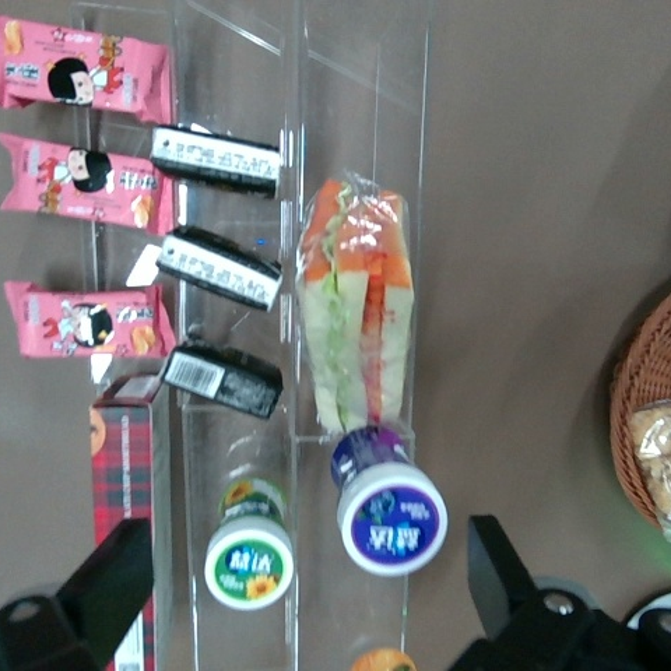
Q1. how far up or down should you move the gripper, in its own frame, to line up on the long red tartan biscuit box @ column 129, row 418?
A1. 2.9 centimeters down.

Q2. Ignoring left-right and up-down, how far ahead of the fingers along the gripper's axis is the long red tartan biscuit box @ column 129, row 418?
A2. Approximately 20.6 centimeters.

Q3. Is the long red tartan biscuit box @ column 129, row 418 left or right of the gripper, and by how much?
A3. 14.0 centimeters left.

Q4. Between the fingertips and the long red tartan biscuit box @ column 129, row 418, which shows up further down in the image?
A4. The fingertips.

